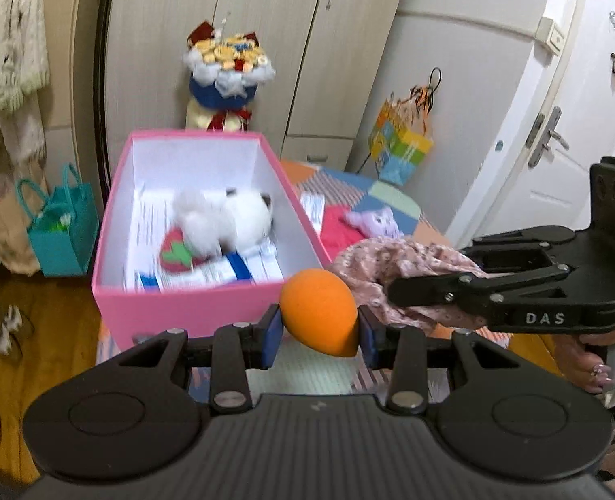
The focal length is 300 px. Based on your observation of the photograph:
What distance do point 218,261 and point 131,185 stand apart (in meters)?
0.19

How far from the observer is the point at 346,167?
1460 millimetres

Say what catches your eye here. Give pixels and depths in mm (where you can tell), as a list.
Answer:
- teal bag (62,230)
- orange egg-shaped sponge (320,305): 129 mm
- bouquet-like decoration (226,69): 649 mm
- red strawberry plush (176,251): 322 mm
- white door (556,133): 622 mm
- pink box (184,307): 218 mm

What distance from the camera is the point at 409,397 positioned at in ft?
0.20

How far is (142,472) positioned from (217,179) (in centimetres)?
46.3

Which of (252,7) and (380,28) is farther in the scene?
(380,28)

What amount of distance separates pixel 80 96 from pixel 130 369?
1.26m

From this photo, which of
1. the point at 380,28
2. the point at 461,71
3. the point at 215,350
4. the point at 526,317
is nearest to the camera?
the point at 215,350

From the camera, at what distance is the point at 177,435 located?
48mm

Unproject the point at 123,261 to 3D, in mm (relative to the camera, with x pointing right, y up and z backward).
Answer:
(-214, -15, -304)

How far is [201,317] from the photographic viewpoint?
23.4 cm

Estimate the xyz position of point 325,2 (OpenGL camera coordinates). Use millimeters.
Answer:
(56, 873, -803)

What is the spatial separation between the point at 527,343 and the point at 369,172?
47.99 inches

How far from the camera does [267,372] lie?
0.936 ft

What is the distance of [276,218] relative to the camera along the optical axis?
386 mm

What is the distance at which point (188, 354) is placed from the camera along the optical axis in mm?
90

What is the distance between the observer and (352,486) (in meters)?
0.04

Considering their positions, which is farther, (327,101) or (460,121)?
(327,101)
